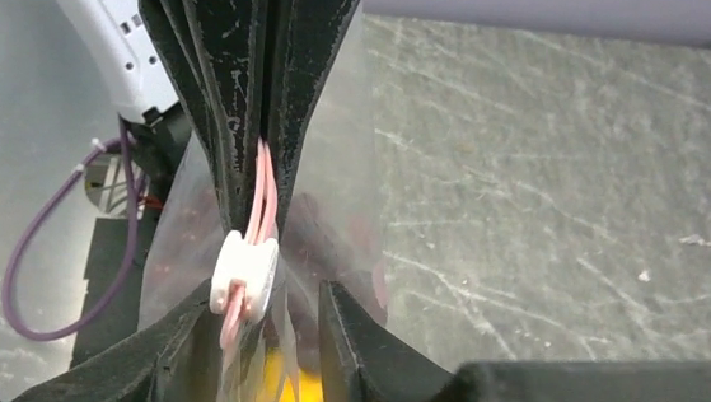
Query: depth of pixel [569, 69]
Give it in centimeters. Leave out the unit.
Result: 71.7
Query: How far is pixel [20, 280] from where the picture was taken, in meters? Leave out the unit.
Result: 0.489
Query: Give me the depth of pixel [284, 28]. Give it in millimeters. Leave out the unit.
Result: 116
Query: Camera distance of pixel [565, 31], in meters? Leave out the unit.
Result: 0.762
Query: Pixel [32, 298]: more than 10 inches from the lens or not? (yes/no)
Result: Yes
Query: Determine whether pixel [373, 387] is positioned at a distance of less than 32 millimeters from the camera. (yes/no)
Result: No
